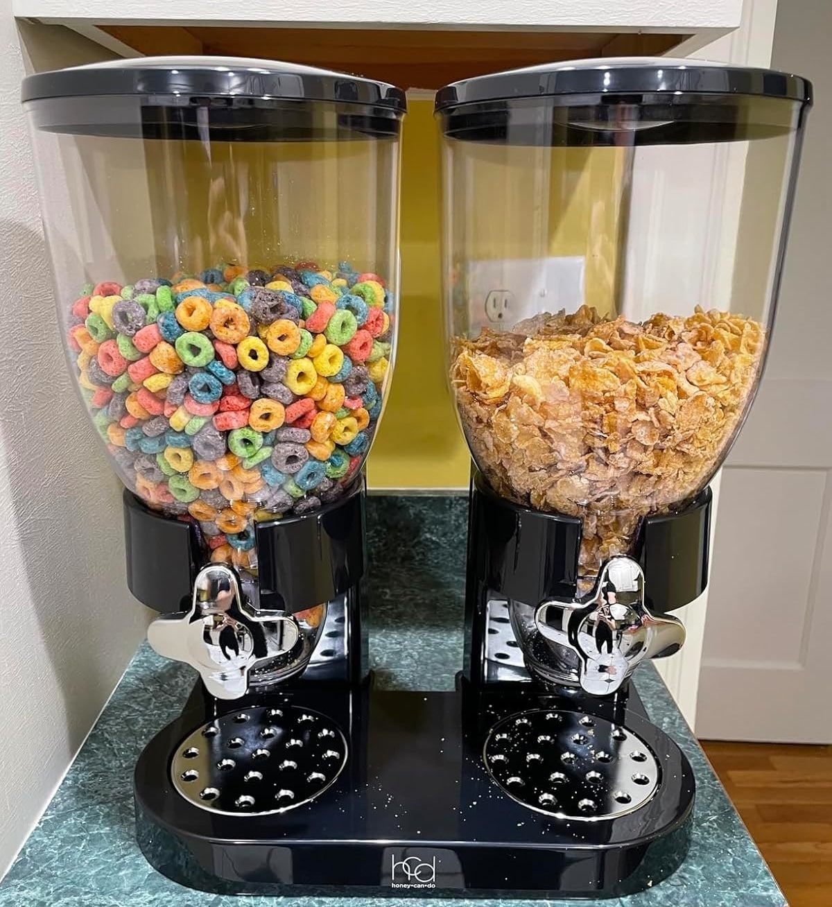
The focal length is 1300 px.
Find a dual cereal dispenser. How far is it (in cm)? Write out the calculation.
Pixel: (296, 406)
Opposite edges: (403, 95), (417, 895)
Span in the image = √((417 - 403)² + (895 - 95)²) = 800 px
Actual span ≈ 38.5 cm
Distance from the camera = focal length × actual span / span in the image = 1300 × 38.5 / 800 = 62.6 cm
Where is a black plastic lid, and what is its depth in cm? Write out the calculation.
Pixel: (211, 81)
Opposite edges: (26, 78), (402, 91)
Span in the image = √((402 - 26)² + (91 - 78)²) = 376 px
Actual span ≈ 15.9 cm
Distance from the camera = focal length × actual span / span in the image = 1300 × 15.9 / 376 = 55.0 cm
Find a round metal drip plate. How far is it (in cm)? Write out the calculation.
Pixel: (570, 763)
Opposite edges: (484, 747), (657, 782)
Span in the image = √((657 - 484)² + (782 - 747)²) = 177 px
Actual span ≈ 9.2 cm
Distance from the camera = focal length × actual span / span in the image = 1300 × 9.2 / 177 = 67.6 cm
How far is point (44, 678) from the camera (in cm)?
68.3
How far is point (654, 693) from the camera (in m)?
0.819
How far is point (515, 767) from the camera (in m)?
0.681
